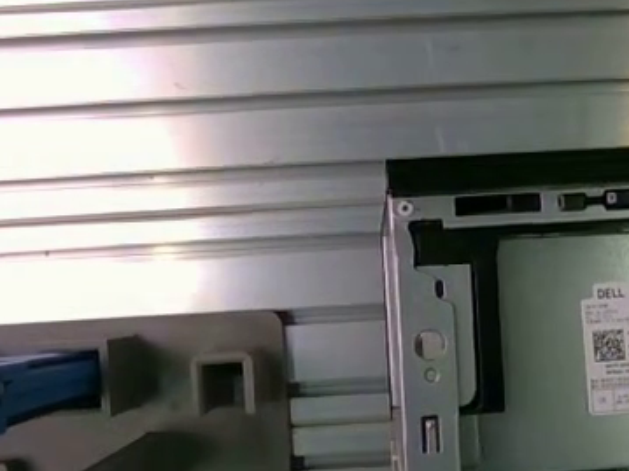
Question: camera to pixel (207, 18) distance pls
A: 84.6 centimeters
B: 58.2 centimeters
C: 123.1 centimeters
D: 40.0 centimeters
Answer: D

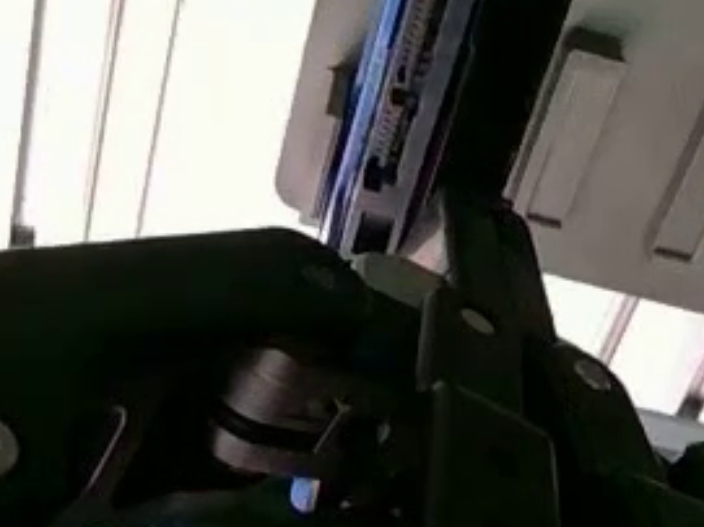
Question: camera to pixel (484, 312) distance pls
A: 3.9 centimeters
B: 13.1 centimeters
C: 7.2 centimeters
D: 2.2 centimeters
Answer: B

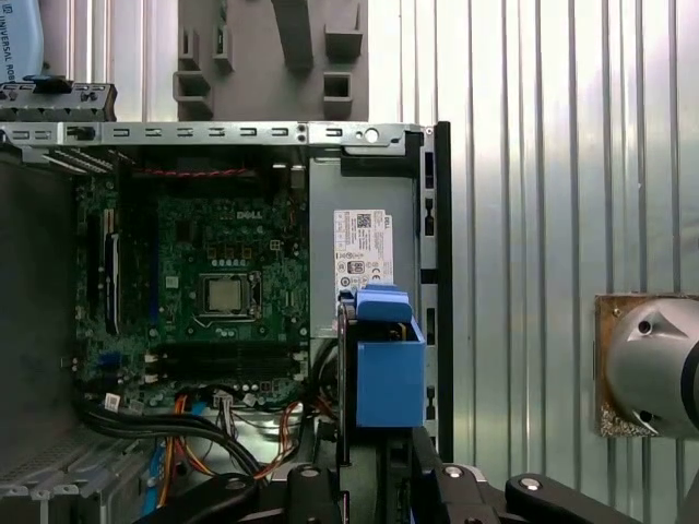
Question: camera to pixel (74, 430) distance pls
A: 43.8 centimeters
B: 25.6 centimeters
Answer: A

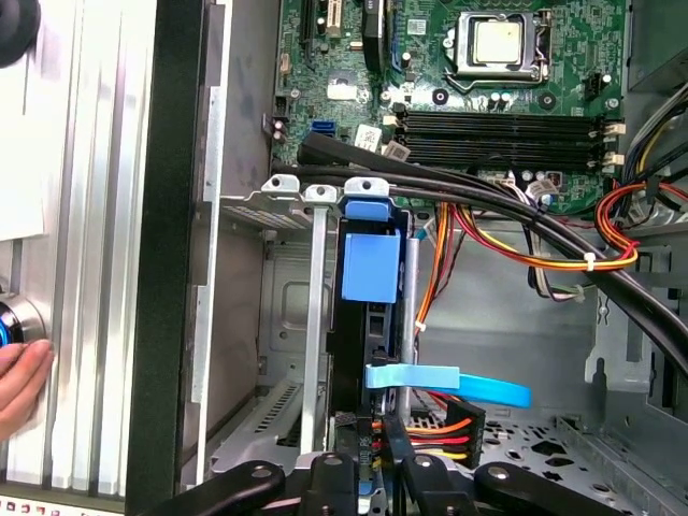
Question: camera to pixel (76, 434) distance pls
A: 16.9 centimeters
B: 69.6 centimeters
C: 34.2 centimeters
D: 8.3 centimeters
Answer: C

